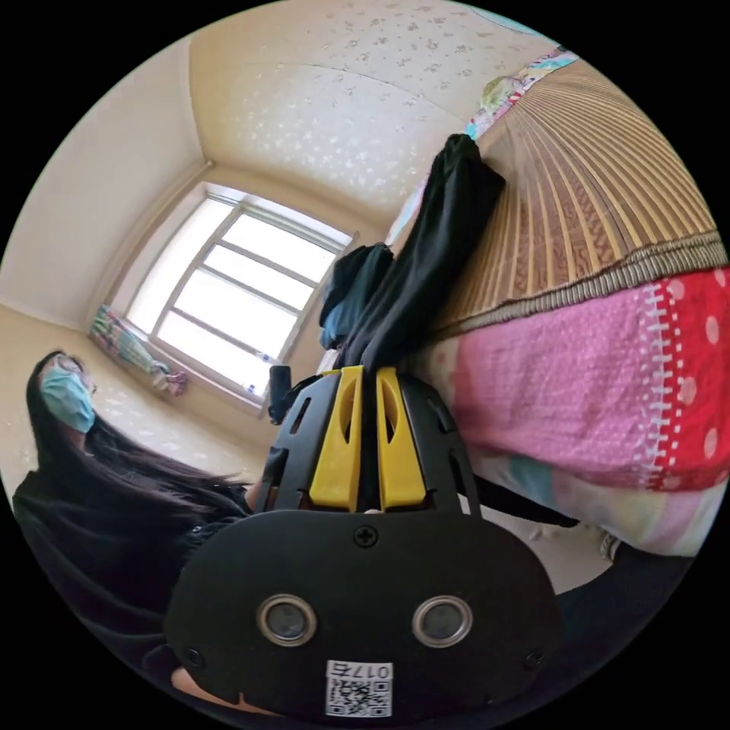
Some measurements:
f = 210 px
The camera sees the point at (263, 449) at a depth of 1.65 m.
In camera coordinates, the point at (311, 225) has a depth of 1.82 m.
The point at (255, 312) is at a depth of 1.80 m.
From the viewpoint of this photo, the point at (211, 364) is 1.67 m away.
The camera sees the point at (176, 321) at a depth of 1.56 m.
